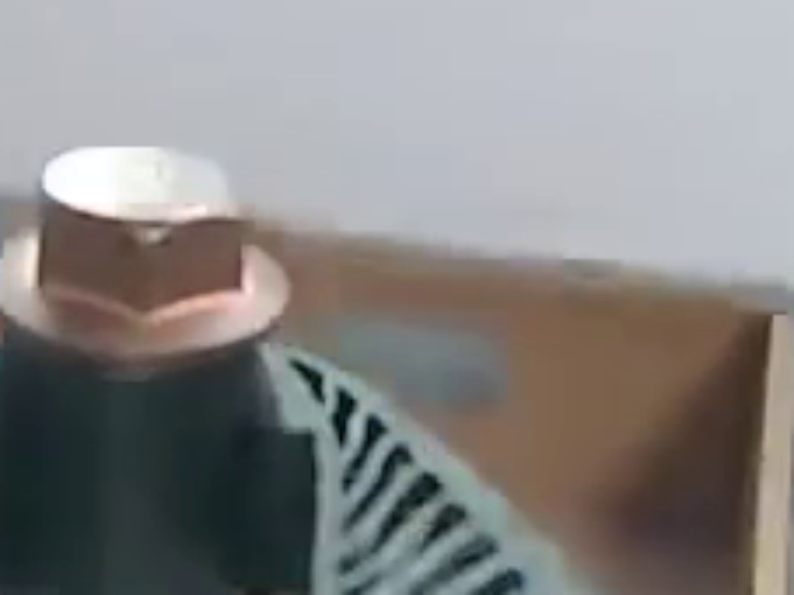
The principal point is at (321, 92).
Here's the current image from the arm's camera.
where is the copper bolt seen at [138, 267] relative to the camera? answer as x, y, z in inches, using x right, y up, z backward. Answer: (-0.5, -0.5, -4.4)
